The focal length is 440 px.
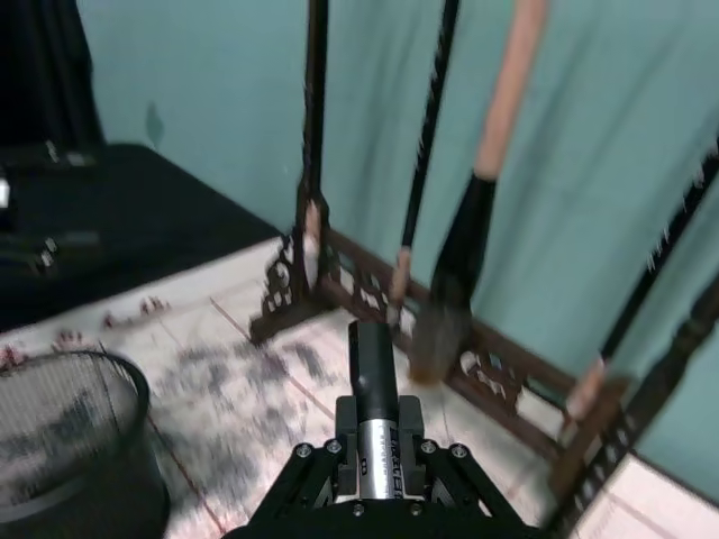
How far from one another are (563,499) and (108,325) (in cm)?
36.3

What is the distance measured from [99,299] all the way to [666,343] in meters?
0.459

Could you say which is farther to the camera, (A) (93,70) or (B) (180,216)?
(A) (93,70)

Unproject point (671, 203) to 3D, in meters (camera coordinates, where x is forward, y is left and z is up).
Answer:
(0.268, -0.193, 0.040)

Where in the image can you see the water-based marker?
[372, 376]

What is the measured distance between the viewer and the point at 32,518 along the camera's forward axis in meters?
0.163

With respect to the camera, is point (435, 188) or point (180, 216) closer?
point (435, 188)

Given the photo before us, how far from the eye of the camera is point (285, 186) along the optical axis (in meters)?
0.528

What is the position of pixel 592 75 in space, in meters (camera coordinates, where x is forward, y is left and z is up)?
(0.274, -0.147, 0.121)

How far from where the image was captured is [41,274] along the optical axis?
279mm

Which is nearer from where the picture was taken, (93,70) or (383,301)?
(383,301)

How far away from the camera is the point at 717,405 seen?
0.280 meters

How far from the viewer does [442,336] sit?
244mm

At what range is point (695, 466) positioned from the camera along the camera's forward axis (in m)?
0.299

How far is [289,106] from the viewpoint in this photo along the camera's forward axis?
1.565 ft

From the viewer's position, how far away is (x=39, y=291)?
1.338ft

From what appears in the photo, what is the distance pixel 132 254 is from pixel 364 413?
1.318ft

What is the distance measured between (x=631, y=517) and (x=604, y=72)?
0.914 feet
